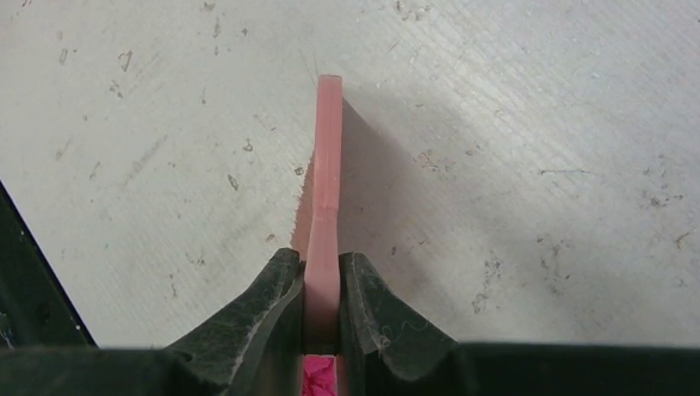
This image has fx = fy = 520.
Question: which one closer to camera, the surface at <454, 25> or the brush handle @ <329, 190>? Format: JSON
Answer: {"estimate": "brush handle @ <329, 190>"}

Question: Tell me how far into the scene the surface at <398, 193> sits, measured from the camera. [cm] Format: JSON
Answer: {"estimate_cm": 28}

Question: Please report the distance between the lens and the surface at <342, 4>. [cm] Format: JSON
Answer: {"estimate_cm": 29}

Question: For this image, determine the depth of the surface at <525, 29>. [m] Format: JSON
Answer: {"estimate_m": 0.26}

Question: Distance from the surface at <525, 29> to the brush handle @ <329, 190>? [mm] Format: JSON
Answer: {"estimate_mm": 146}

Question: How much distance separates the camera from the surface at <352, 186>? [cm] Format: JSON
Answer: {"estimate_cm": 29}

